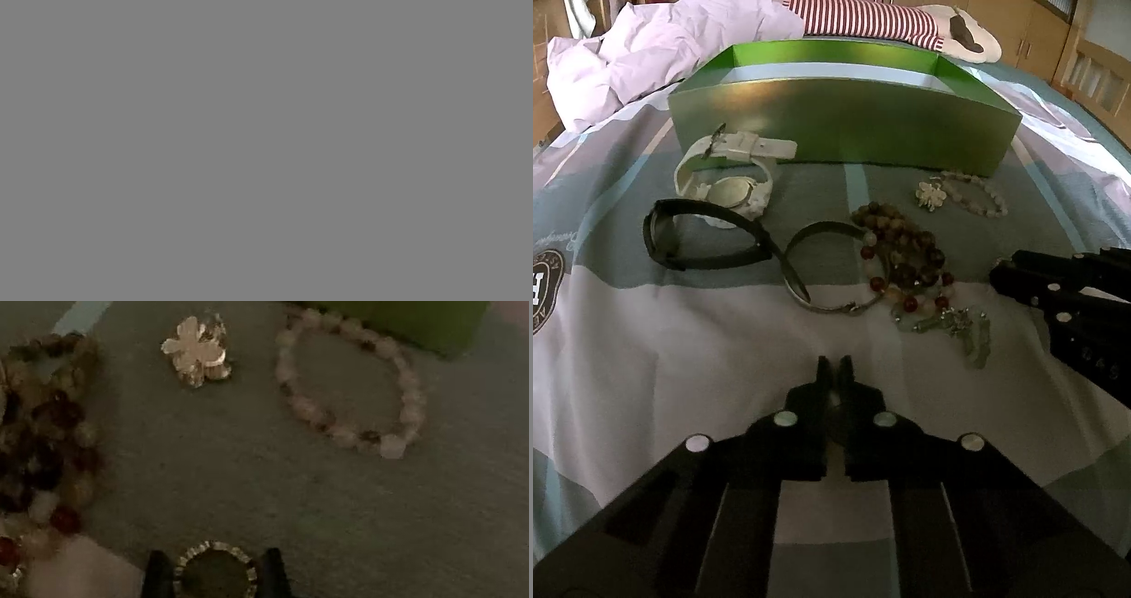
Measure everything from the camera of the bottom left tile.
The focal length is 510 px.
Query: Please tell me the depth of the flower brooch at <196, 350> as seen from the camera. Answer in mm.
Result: about 159 mm
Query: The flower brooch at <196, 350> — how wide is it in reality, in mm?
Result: about 19 mm
